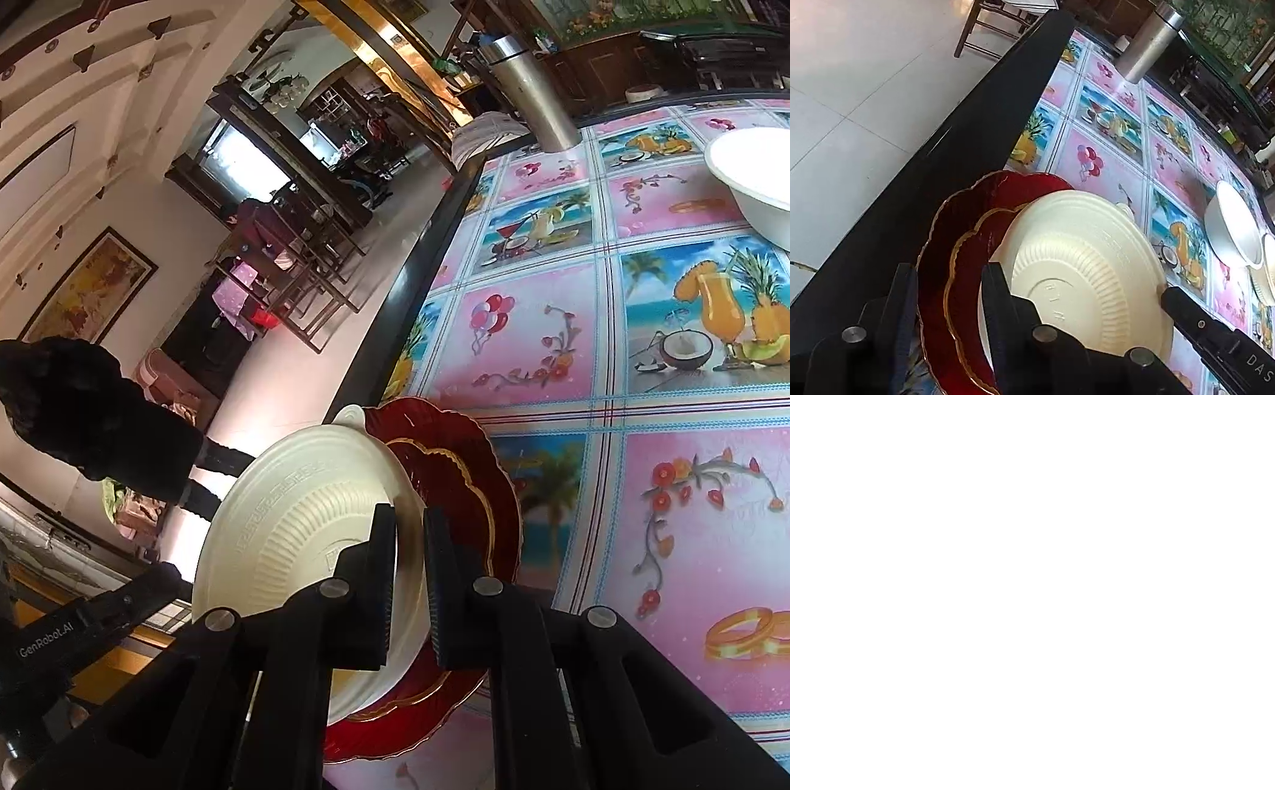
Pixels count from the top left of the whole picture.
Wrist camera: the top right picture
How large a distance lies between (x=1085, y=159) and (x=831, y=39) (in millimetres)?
1659

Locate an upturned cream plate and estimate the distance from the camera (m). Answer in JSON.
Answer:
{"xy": [1086, 264], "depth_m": 0.227}

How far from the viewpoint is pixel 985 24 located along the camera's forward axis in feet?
6.62

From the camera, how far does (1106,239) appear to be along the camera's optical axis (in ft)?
0.74

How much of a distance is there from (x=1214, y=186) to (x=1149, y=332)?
48.4cm

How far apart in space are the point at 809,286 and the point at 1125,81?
25.27 inches

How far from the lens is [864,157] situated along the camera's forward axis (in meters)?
1.08

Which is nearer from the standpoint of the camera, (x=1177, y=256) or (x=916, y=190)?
(x=916, y=190)

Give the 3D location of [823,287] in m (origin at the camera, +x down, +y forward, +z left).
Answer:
(0.060, 0.171, 0.130)

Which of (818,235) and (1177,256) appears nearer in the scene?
(1177,256)

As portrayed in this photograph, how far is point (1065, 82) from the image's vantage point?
0.48 meters

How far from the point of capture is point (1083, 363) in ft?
0.23

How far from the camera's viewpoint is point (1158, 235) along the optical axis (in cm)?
39.1

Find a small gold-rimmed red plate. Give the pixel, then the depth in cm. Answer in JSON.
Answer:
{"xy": [970, 279], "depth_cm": 20.4}

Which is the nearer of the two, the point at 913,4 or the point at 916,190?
the point at 916,190

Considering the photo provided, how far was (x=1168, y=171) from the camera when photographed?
496 mm

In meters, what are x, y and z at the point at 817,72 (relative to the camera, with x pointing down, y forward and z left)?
(-0.592, 1.174, 0.959)

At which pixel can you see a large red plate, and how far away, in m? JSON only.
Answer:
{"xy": [965, 206], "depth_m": 0.213}

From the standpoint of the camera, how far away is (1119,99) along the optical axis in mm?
551

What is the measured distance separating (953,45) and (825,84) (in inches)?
34.61
